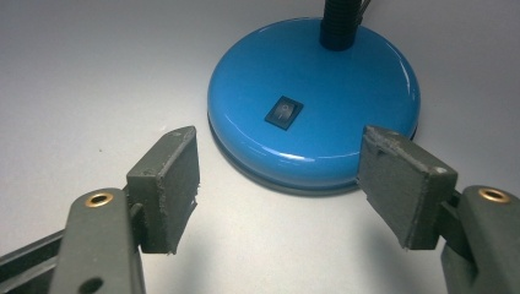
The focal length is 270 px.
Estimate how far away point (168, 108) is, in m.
0.20
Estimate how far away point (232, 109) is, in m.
0.17
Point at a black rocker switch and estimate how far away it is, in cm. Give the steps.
Position in the image: (282, 110)
Endpoints: (274, 105), (293, 120)
Apparent size = sqrt((293 - 274)^2 + (120 - 105)^2) = 24 px
True size: about 1.5 cm
Distance = focal length * true size / apparent size = 270 * 1.5 / 24 = 16.9 cm
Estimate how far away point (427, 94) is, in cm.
18.9
